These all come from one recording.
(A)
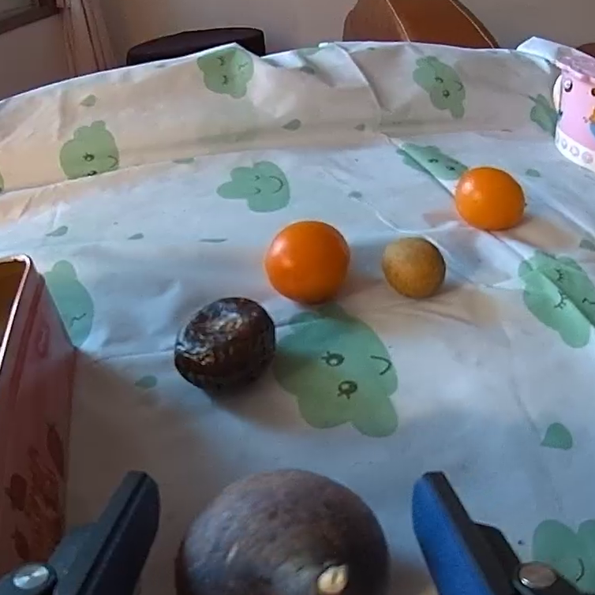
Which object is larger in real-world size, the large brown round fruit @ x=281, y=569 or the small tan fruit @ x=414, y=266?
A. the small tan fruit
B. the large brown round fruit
B.
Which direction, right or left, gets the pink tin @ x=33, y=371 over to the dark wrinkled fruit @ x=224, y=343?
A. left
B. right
B.
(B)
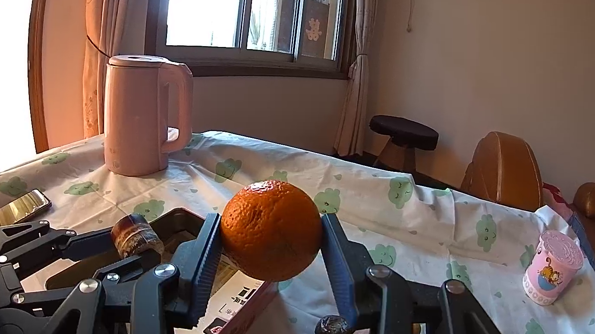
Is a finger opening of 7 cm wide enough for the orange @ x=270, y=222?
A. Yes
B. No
A.
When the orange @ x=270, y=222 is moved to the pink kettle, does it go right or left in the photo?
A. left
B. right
A.
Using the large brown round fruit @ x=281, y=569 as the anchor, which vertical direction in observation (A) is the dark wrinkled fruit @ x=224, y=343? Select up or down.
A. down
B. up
B.
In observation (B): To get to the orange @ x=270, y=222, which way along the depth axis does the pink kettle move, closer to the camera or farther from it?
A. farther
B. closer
B.
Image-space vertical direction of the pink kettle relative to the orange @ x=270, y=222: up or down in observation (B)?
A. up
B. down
A.
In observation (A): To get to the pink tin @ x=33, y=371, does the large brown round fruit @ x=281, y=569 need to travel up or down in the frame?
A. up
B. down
A.
